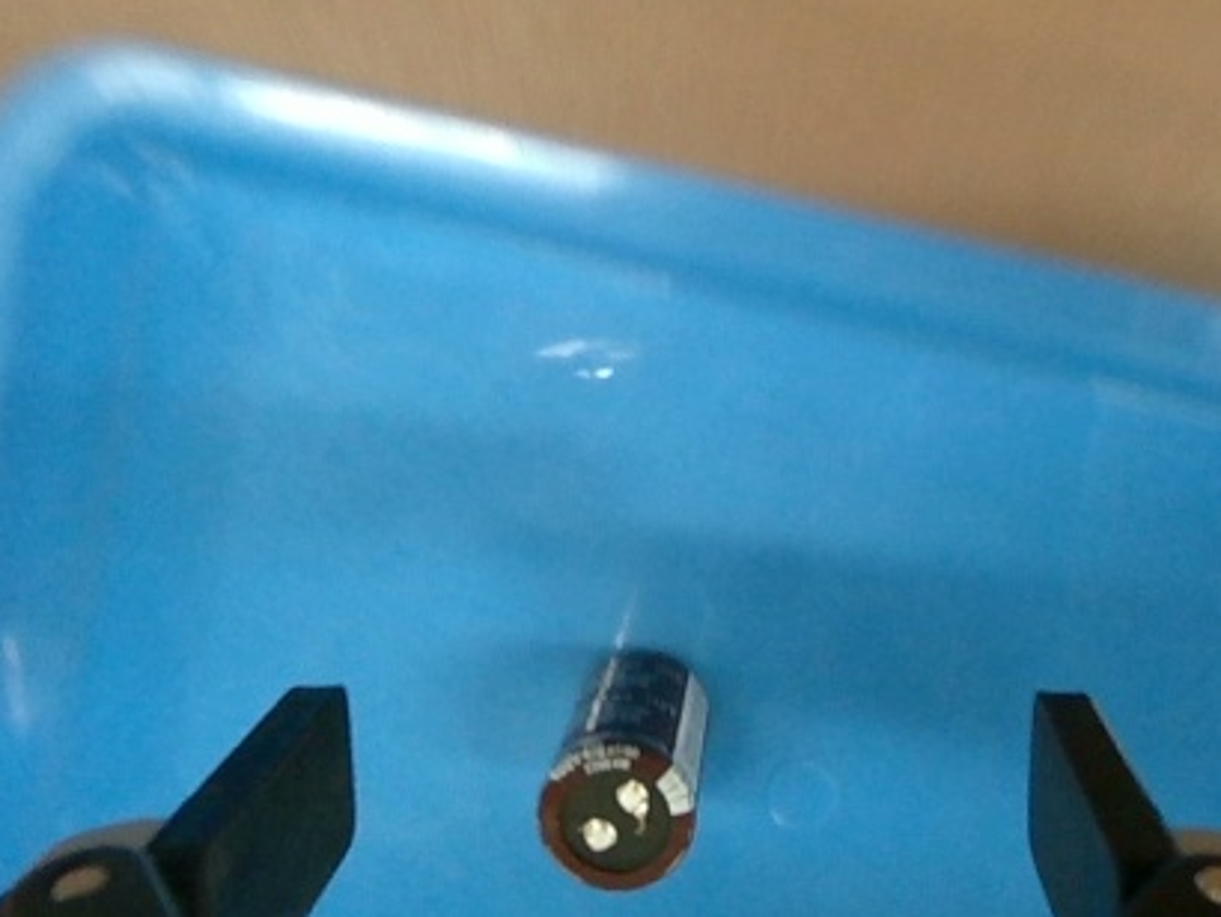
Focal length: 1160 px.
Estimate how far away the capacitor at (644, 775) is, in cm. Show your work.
True span: about 2.6 cm
Edges: (564, 739), (697, 799)
Span in the image = sqrt((697 - 564)^2 + (799 - 739)^2) = 146 px
Depth = focal length * true span / span in the image = 1160 * 2.6 / 146 = 20.7 cm
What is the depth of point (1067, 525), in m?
0.24
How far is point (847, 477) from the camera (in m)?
0.24
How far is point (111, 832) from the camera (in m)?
0.26
